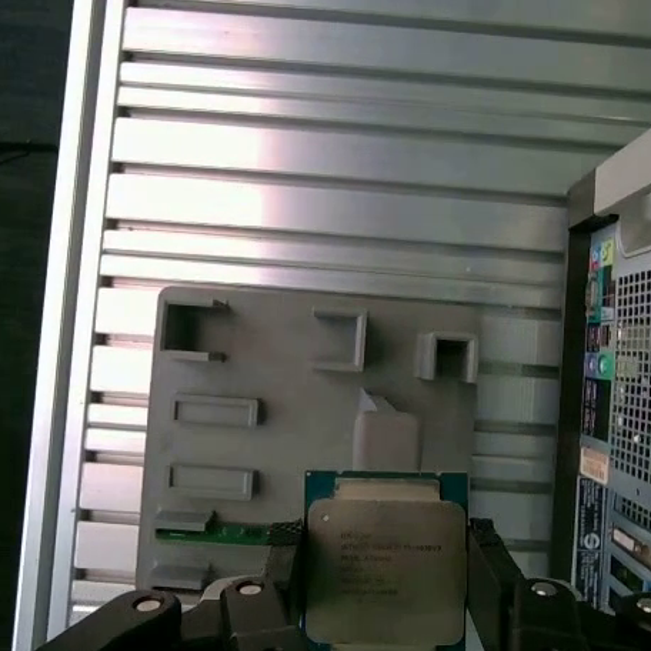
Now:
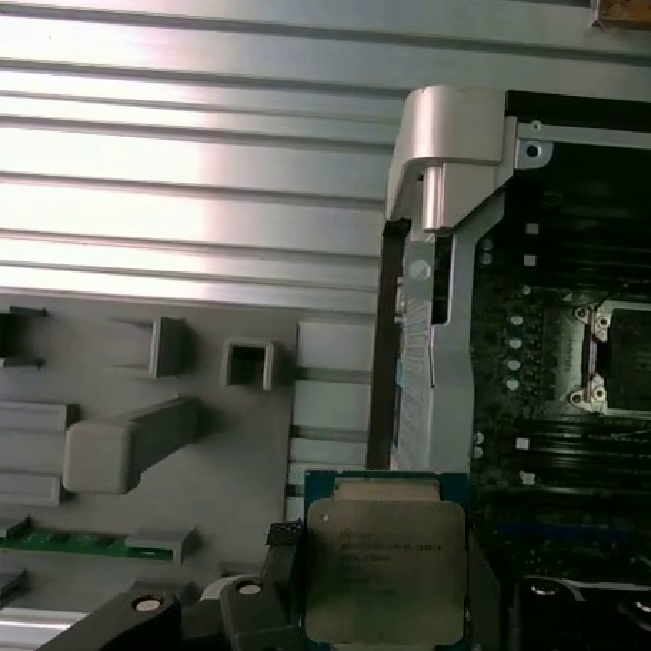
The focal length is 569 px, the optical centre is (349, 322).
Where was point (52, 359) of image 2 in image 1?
[235, 352]
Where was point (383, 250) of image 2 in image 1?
[569, 246]
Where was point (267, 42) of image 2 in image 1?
[444, 38]
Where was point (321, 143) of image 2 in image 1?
[500, 139]
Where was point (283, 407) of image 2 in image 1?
[468, 401]
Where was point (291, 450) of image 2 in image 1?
[476, 444]
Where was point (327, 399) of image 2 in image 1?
[509, 392]
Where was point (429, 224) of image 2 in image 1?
out of view
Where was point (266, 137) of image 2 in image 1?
[445, 133]
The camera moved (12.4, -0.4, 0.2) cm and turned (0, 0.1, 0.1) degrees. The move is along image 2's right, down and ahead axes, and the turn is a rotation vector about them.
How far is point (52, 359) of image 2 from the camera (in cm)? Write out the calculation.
Match in image 1: (235, 352)
Lens distortion: small
Corrected for the turn = (235, 352) rotated by (0, -0.1, -0.1) degrees = (234, 352)
Parallax in x = 234 − 52 = 182 px
Pixels from centre = 234 − 349 = -115 px
Depth = (focal length × move right − pixels from centre × move ahead) / parallax = (569 × 12.4 − (-115) × 0.2) / 182 = (7055.6 − (-23)) / 182 = 7078.6 / 182 = 38.9 cm
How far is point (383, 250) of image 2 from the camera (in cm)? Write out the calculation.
Match in image 1: (569, 246)
Lens distortion: small
Corrected for the turn = (569, 246) rotated by (0, -0.1, -0.1) degrees = (568, 246)
Parallax in x = 568 − 383 = 185 px
Pixels from centre = 568 − 349 = 219 px
Depth = (focal length × move right − pixels from centre × move ahead) / parallax = (569 × 12.4 − 219 × 0.2) / 185 = (7055.6 − 43.8) / 185 = 7011.8 / 185 = 37.9 cm
